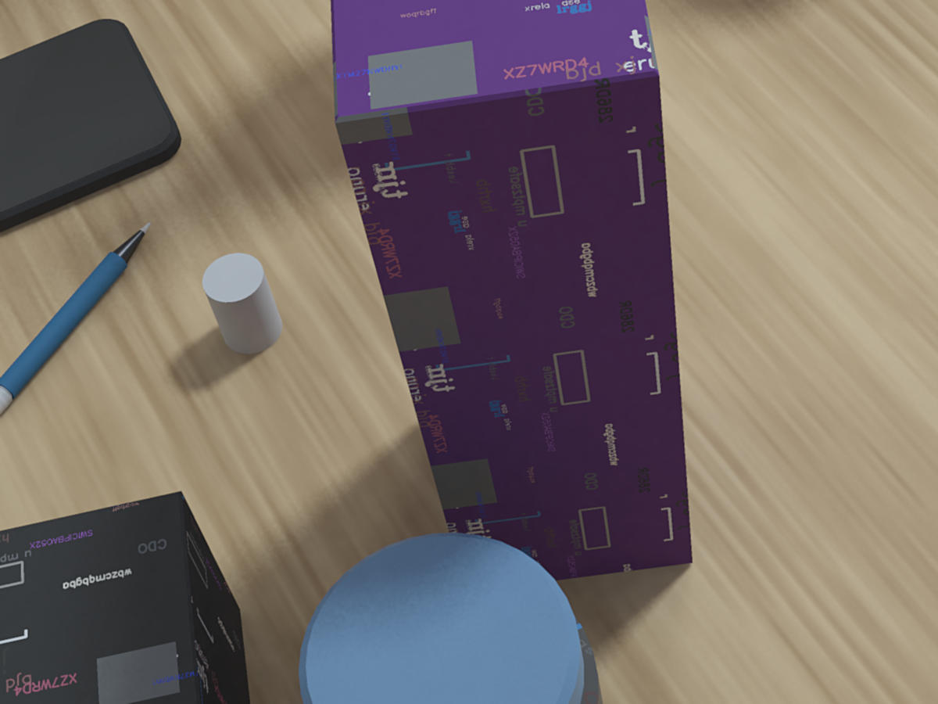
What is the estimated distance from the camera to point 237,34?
0.663 m

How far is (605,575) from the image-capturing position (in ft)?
1.680

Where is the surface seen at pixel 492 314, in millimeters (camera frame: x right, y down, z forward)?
(5, -8, 412)

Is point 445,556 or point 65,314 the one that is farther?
point 65,314

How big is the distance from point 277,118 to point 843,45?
197mm

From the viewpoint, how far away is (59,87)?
64.7 centimetres

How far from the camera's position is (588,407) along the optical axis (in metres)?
0.445

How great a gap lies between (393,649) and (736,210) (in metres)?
0.237

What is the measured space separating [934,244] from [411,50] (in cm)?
25.4

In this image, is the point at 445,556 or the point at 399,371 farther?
the point at 399,371

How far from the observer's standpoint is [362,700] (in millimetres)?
394

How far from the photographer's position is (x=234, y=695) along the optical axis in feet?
1.576

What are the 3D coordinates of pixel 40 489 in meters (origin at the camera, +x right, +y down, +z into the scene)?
(-0.131, 0.042, 0.555)

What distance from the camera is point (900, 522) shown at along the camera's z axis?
1.672ft

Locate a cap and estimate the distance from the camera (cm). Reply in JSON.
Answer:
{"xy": [242, 303], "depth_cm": 55.5}

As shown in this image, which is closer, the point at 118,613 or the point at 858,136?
the point at 118,613

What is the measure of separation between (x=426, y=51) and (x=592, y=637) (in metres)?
0.198

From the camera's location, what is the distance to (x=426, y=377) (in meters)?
0.430
